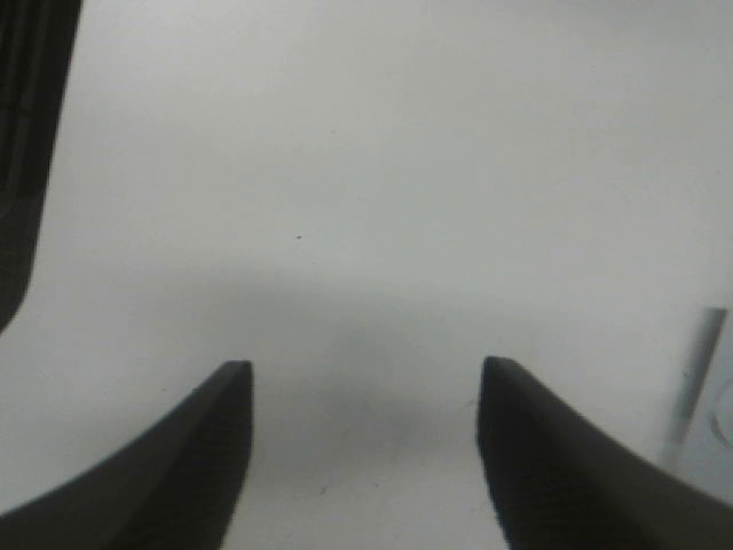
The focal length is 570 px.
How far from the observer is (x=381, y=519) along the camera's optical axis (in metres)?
0.282

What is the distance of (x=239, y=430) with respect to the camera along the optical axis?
106mm

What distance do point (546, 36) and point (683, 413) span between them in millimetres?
212

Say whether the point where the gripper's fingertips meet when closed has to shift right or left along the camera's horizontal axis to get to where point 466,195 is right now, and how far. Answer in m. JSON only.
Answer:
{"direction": "right", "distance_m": 0.046}

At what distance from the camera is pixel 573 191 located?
0.273 m

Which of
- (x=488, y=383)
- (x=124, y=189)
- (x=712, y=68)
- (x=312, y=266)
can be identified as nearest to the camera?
(x=488, y=383)

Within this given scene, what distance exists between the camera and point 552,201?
27.1 cm

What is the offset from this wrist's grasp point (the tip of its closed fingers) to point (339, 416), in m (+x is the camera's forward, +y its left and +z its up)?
(0.147, 0.013, -0.045)

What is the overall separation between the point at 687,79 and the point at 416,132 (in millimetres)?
136

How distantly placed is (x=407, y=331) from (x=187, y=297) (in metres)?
0.100

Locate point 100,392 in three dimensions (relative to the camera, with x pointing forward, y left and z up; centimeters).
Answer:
(24.2, 11.2, -5.9)

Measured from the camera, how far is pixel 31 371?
235 mm

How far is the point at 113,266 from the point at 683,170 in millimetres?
267

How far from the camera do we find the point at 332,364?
26.2 cm

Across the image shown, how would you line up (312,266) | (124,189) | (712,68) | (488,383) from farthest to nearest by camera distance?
1. (712,68)
2. (312,266)
3. (124,189)
4. (488,383)

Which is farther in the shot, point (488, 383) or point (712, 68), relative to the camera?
point (712, 68)

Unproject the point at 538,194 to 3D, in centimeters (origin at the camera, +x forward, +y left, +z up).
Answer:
(26.9, -8.1, 2.8)

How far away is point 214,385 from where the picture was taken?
0.336ft

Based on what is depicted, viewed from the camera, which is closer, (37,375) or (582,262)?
(37,375)

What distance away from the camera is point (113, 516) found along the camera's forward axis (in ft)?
0.216

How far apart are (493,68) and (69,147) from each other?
0.585 ft

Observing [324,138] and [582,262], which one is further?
[582,262]

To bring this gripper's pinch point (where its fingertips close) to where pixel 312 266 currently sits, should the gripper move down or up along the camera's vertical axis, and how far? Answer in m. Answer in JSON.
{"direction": "up", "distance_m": 0.025}

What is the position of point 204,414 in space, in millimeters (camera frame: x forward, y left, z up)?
(92, 26, -26)

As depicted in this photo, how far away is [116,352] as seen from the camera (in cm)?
24.0

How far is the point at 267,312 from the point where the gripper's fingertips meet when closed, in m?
0.138

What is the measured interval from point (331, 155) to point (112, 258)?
0.099 metres
